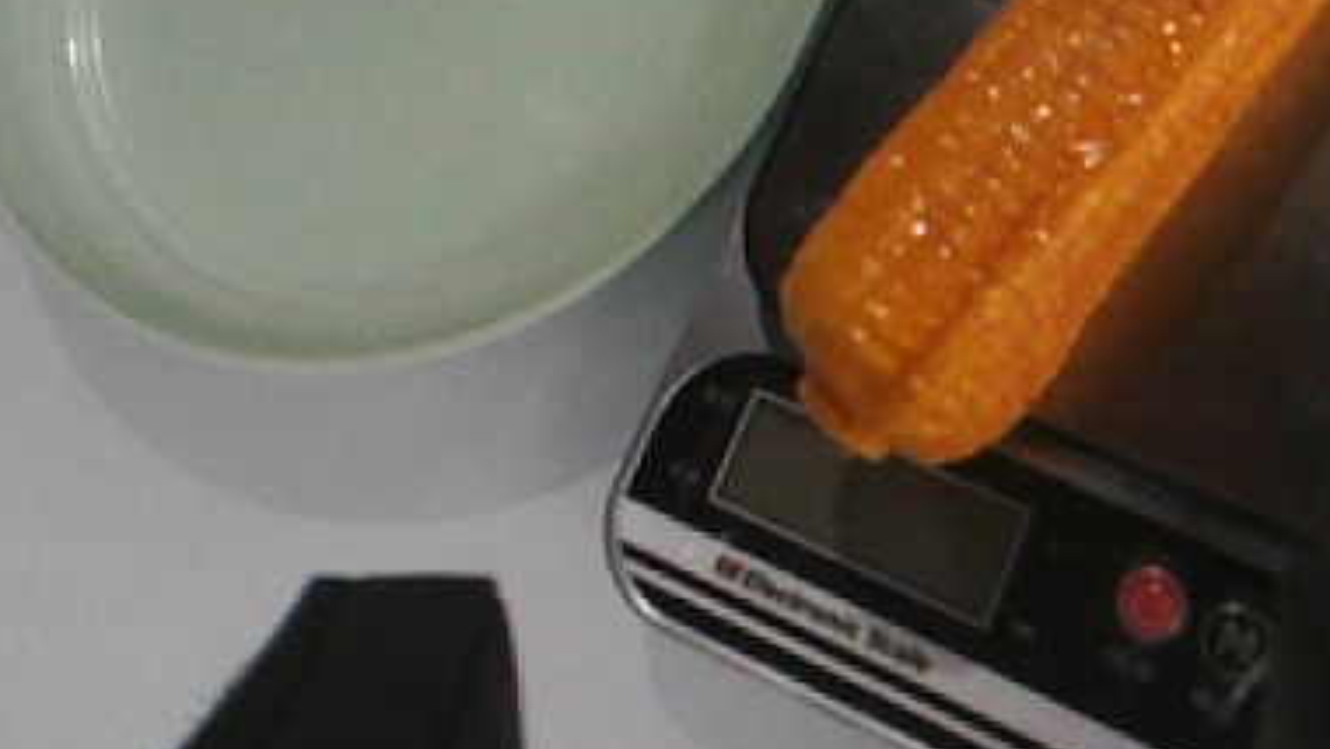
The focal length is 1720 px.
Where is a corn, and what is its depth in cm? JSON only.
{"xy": [967, 253], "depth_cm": 25.2}
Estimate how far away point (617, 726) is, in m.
0.322
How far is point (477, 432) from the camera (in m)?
0.342
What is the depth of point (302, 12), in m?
0.369
